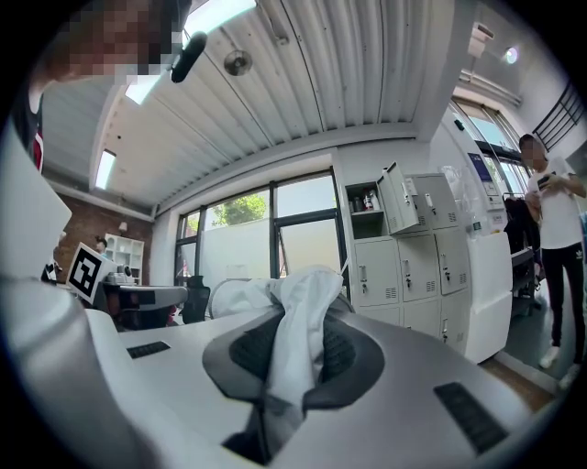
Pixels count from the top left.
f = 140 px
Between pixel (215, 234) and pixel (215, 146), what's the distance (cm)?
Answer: 167.5 cm
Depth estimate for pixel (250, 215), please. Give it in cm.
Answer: 243.7 cm
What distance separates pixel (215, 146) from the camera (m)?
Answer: 1.774 m
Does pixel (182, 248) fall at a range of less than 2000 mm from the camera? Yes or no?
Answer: no
